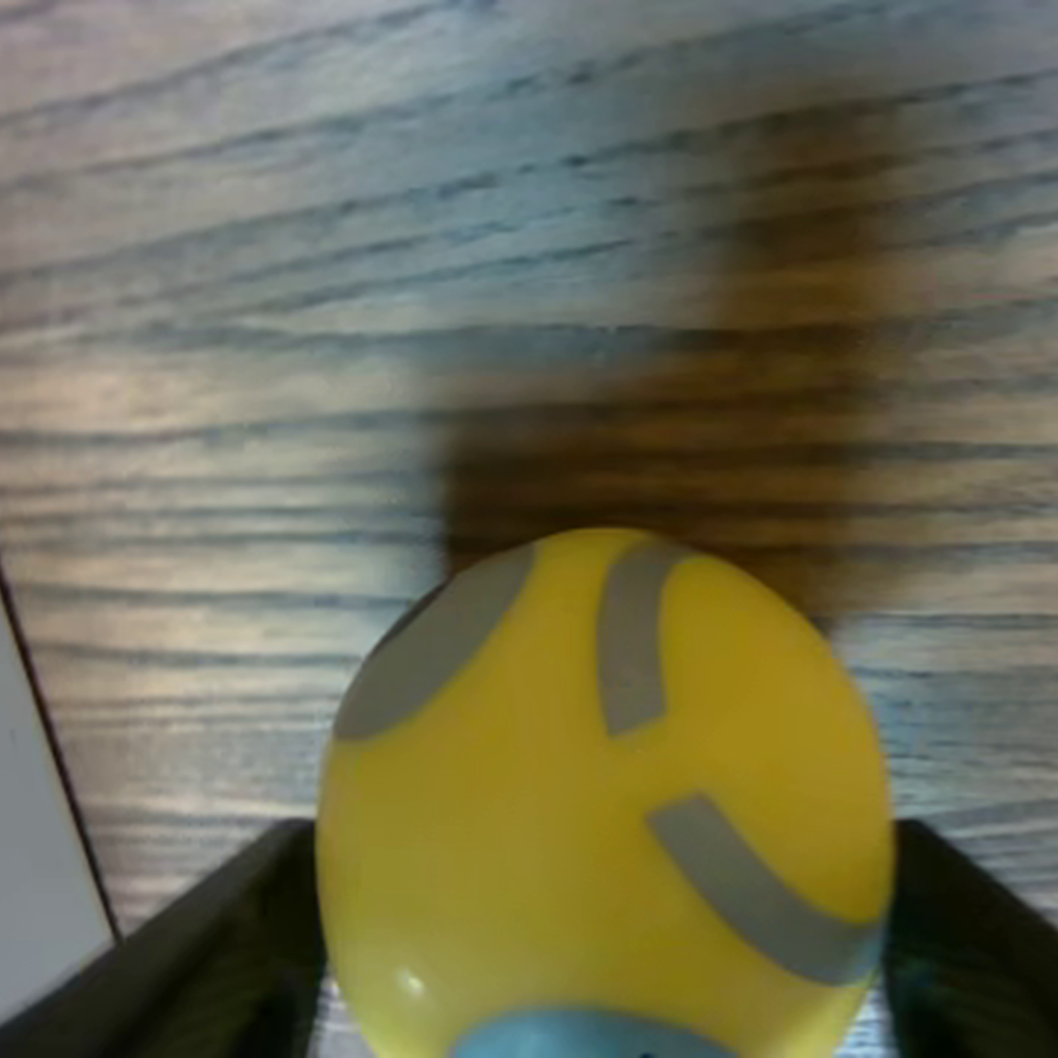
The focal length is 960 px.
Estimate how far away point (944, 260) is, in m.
0.098
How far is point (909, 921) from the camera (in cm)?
8.2
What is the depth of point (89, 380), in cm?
11.5
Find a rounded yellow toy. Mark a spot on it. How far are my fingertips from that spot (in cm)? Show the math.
Where the fingertips would meet: at (586, 875), depth ≈ 9.5 cm
Rounded yellow toy: at (606, 821), depth ≈ 7.2 cm
Ahead = object depth - fingertip depth = 7.2 - 9.5 = -2.3 cm
Right of the fingertips ≈ 0.2 cm
Down from the fingertips ≈ -1.2 cm
Straight-line distance = √(ahead² + right² + down²) = √((-2.3)² + 0.2² + (-1.2)²) = 2.6 cm
